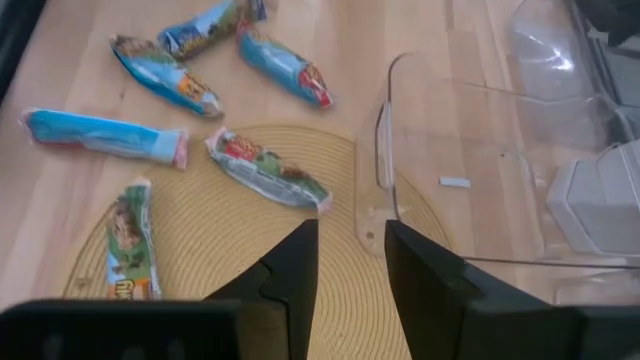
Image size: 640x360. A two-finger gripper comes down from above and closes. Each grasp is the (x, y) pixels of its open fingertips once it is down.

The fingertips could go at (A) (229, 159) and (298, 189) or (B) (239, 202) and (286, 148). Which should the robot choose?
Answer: B

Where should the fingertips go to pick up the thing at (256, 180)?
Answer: [[248, 198], [282, 153]]

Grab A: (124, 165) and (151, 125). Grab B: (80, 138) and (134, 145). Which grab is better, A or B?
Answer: A

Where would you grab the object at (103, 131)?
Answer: [[97, 168], [114, 114]]

